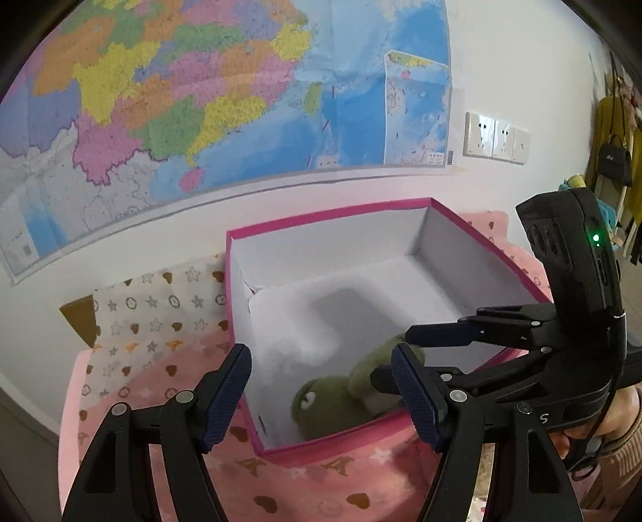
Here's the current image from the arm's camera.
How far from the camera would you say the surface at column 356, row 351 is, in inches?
Estimated at 10.7 in.

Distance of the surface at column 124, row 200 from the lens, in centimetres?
Around 24.8 cm.

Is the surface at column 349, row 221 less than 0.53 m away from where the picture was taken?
Yes.

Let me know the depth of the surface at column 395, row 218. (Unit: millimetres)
Close to 334 mm.

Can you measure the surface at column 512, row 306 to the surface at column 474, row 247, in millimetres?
approx 139 mm

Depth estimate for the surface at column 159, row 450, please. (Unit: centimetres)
The camera is 17.2 cm from the surface at column 159, row 450.

